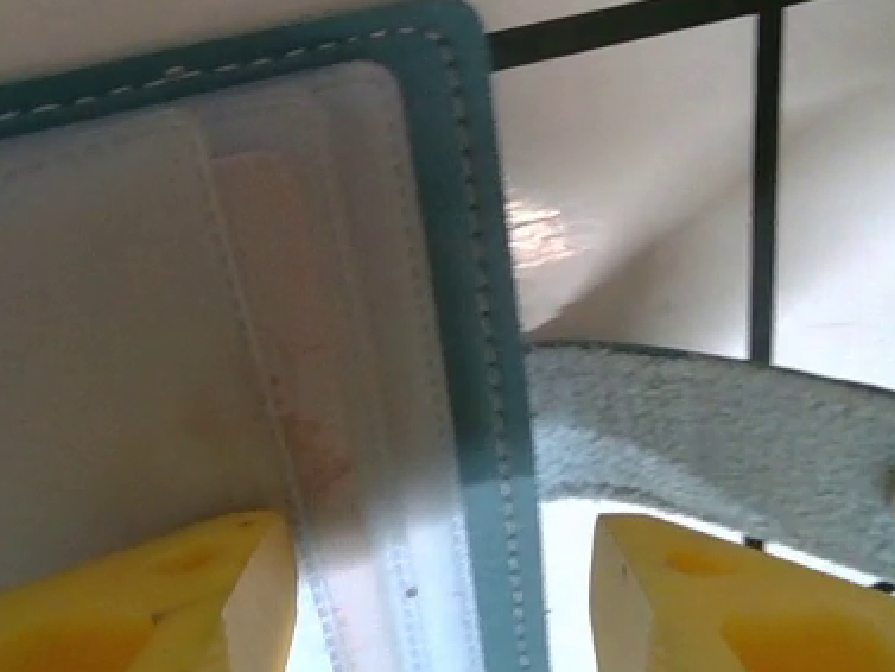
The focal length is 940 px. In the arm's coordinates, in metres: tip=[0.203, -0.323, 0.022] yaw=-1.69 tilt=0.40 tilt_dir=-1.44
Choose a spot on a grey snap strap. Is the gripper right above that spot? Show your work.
Grey snap strap: pixel (808, 445)
Spot straight below the gripper: (400, 497)
Gap right in the image ≈ 0.038 m
Gap up in the image ≈ 0.009 m
Image right, in the arm's axes = (cos(yaw), sin(yaw)) = (cos(-1.69), sin(-1.69)) = (-0.119, -0.993)
Image up, in the arm's axes = (-sin(yaw), cos(yaw)) = (0.993, -0.119)
Move = gap right · image right + gap up · image up = 0.038 · (-0.119, -0.993) + 0.009 · (0.993, -0.119) = (0.004, -0.039) m
New position = tip + move = (0.203, -0.323) + (0.004, -0.039) = (0.207, -0.362) m
Distance to move = √(0.004² + (-0.039)²) = 0.039 m
Lined up (within 0.02 m)? 0.039 ≥ 0.02, so no
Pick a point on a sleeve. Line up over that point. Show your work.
Sleeve: pixel (24, 373)
Spot straight below the gripper: (400, 497)
Gap right in the image ≈ -0.035 m
Gap up in the image ≈ 0.023 m
Image right, in the arm's axes = (cos(yaw), sin(yaw)) = (cos(-1.69), sin(-1.69)) = (-0.119, -0.993)
Image up, in the arm's axes = (-sin(yaw), cos(yaw)) = (0.993, -0.119)
Move = gap right · image right + gap up · image up = -0.035 · (-0.119, -0.993) + 0.023 · (0.993, -0.119) = (0.027, 0.032) m
New position = tip + move = (0.203, -0.323) + (0.027, 0.032) = (0.230, -0.291) m
Distance to move = √(0.027² + 0.032²) = 0.042 m
Lined up before the move (within 0.02 m)? 0.042 ≥ 0.02, so no
